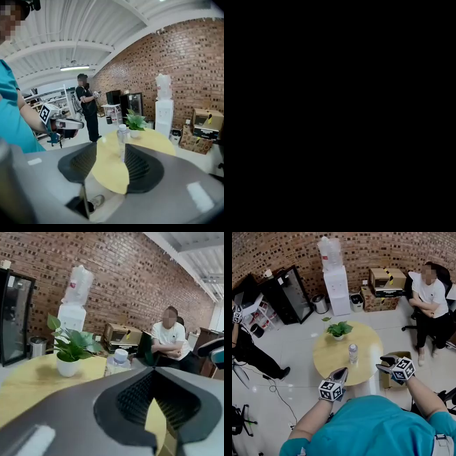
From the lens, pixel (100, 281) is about 179 cm away.
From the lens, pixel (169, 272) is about 206 cm away.
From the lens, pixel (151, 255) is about 175 cm away.
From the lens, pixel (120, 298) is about 204 cm away.
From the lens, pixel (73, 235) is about 129 cm away.
